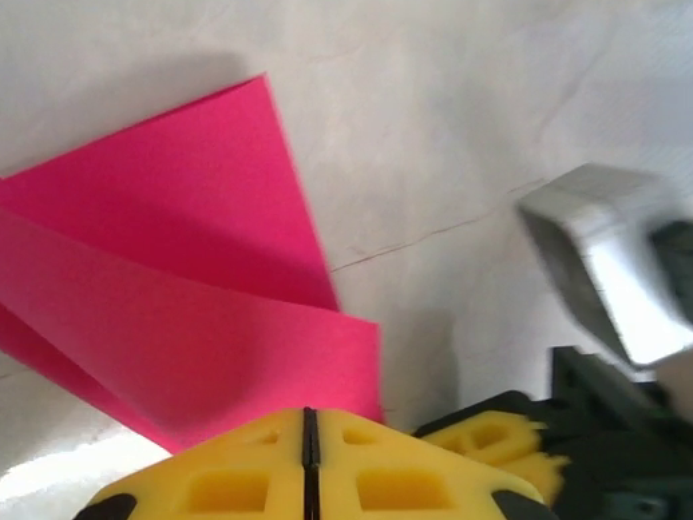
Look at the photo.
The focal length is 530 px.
How much farther off is pixel [676, 99] than pixel [161, 282]?
Approximately 0.192 m
Tell me how far into the scene pixel [419, 298] sits, measured from the camera.
Approximately 0.165 m
What distance separates pixel [502, 421] from pixel [161, 282]?
Approximately 0.106 m
What distance is there between pixel [177, 391] and pixel [265, 395]?
Approximately 0.023 m
Of the two, pixel [265, 395] and pixel [502, 421], which is closest to the camera?
Pixel [265, 395]
Give the depth of pixel [177, 391] relative to the camera.
Approximately 0.108 m
Could you work out the distance between pixel [676, 99] and pixel [419, 298]?
Approximately 0.225 m
Report the depth value at pixel [490, 325].
Approximately 0.195 m
